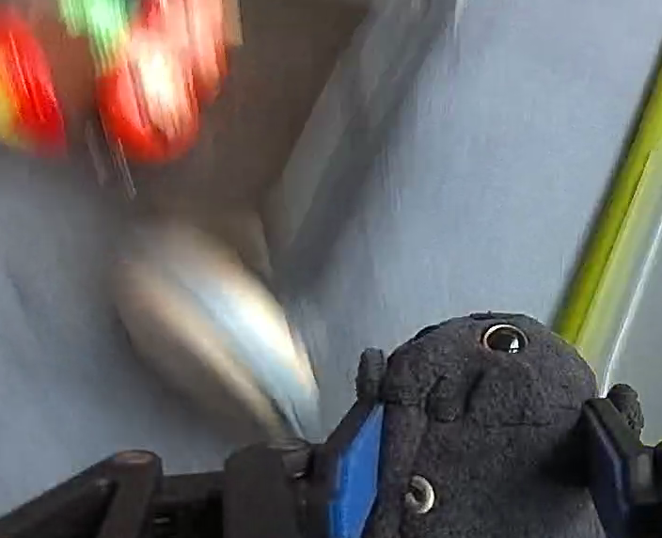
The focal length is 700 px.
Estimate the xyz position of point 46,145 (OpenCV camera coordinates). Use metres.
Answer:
(-0.159, -0.065, 0.361)

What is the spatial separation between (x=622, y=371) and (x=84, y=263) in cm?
25.7

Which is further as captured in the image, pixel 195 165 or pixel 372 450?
pixel 195 165

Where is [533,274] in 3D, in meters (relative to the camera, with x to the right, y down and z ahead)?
(0.087, 0.002, 0.296)

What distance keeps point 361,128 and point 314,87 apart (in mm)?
43

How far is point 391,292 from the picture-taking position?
1.000 feet

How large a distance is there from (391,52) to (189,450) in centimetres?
21.5

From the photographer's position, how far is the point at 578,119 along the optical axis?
0.314 m

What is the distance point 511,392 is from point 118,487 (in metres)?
0.067

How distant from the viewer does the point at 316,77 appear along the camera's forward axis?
14.06 inches

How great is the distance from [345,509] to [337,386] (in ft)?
0.681

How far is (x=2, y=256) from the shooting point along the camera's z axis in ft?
1.144

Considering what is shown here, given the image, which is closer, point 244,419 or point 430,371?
point 430,371

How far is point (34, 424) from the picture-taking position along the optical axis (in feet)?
1.066

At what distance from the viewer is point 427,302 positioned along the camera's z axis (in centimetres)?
30.0

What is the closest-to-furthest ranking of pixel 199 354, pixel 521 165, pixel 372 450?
pixel 372 450
pixel 199 354
pixel 521 165

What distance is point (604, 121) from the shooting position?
312 millimetres

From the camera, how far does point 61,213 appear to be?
350 millimetres

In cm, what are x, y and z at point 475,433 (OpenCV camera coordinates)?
(2.4, 2.8, 11.5)

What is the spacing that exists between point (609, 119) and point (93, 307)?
0.267 meters

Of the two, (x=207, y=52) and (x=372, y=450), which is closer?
(x=372, y=450)

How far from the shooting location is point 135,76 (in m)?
0.329

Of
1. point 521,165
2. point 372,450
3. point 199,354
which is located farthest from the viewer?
point 521,165
